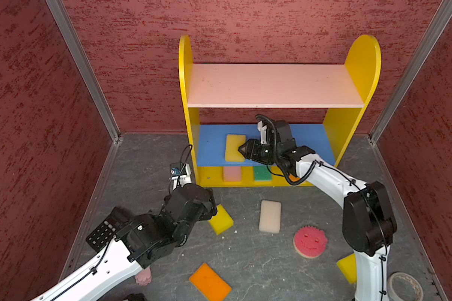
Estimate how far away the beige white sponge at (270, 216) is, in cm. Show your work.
Actual size ≈ 12.0 cm
Opposite edges: (270, 200), (270, 233)
Size in the image = 233 - 200 = 33 px
Focal length ≈ 270 px
Distance from the camera = focal length * actual size / size in the image = 270 * 12.0 / 33 = 98.2 cm
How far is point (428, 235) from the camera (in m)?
0.940
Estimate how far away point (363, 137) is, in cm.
124.4
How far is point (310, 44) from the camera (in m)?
0.941
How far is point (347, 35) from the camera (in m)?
0.918
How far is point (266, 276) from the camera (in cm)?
84.5
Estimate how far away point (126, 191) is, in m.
1.041
